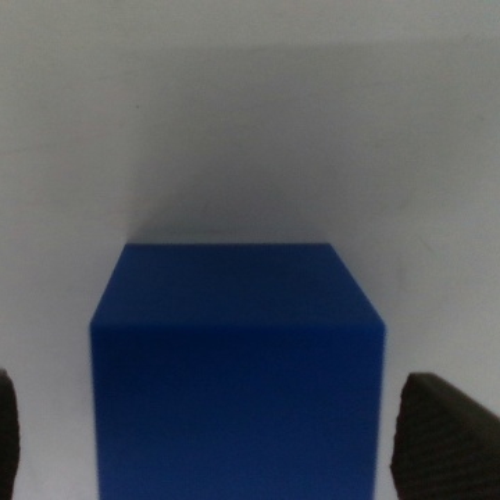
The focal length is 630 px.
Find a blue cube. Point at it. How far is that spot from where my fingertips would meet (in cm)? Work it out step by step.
Where the fingertips would meet: at (207, 416), depth ≈ 11.9 cm
Blue cube: at (235, 364), depth ≈ 11.6 cm
Forward = object depth − fingertip depth = 11.6 − 11.9 = -0.3 cm
Right of the fingertips ≈ 0.5 cm
Down from the fingertips ≈ -1.0 cm
Straight-line distance = √(forward² + right² + down²) = √((-0.3)² + 0.5² + (-1.0)²) = 1.2 cm
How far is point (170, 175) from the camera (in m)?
0.168
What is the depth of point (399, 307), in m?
0.172
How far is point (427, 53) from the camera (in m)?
0.153
